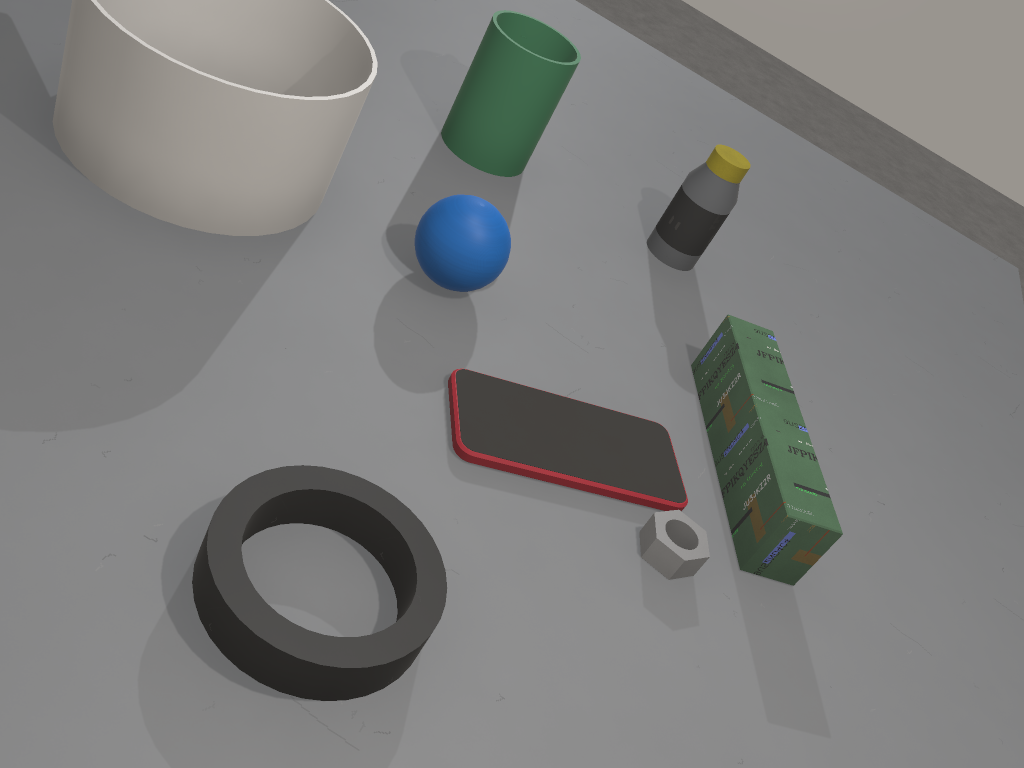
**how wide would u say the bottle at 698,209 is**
Approximately 41 millimeters.

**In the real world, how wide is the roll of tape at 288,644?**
About 101 millimeters.

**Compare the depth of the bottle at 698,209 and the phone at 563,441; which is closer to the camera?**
Pretty sure it's the phone.

